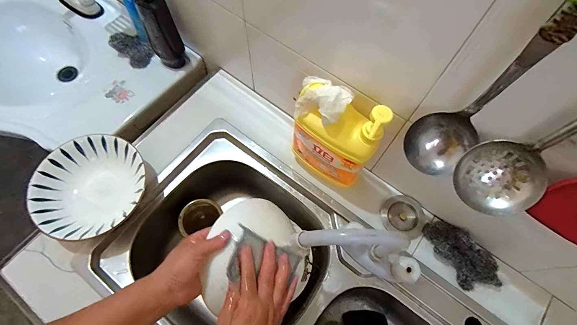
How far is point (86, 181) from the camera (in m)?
0.562
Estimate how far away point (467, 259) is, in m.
0.551
